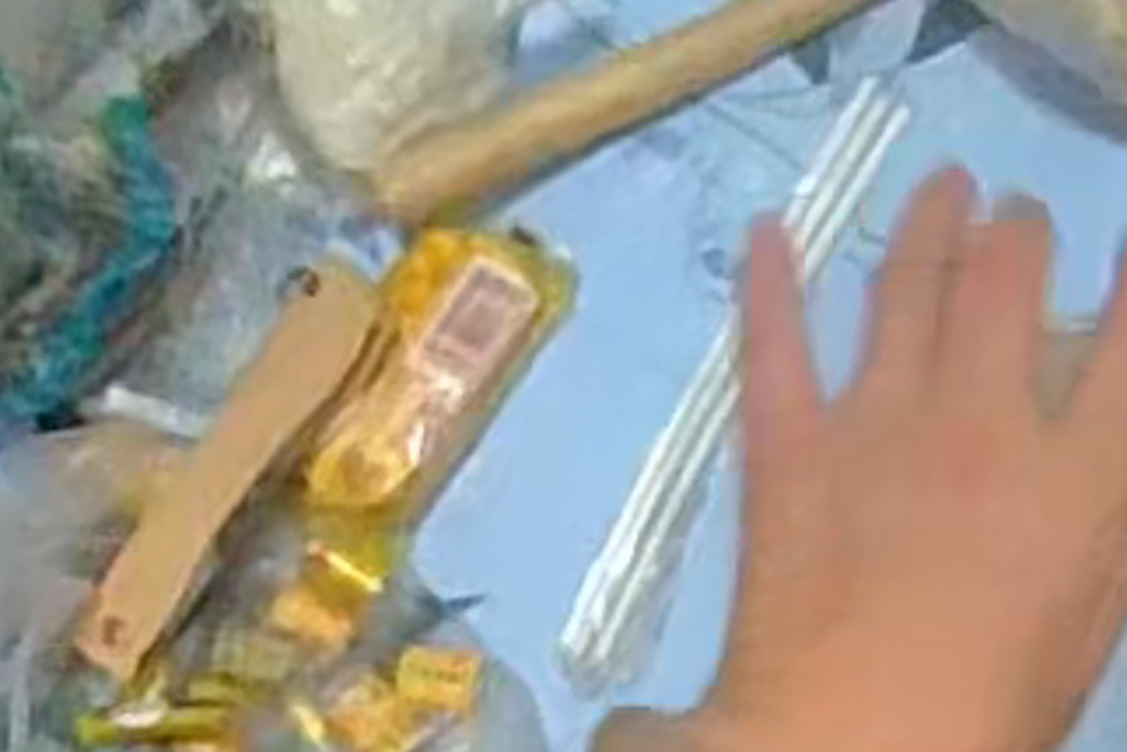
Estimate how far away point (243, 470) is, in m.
0.522
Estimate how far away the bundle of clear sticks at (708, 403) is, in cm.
53.0
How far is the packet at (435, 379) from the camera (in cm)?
52.7
